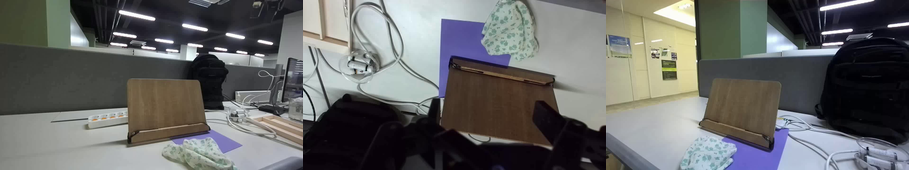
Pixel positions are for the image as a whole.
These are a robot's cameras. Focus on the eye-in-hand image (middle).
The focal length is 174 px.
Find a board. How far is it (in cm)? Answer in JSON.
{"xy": [497, 96], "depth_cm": 59.6}
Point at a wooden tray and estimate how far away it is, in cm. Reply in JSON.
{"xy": [329, 43], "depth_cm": 61.3}
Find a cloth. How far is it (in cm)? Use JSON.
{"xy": [510, 30], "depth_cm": 54.8}
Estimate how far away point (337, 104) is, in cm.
76.1
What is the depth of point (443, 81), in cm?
71.7
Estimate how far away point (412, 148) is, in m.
0.116
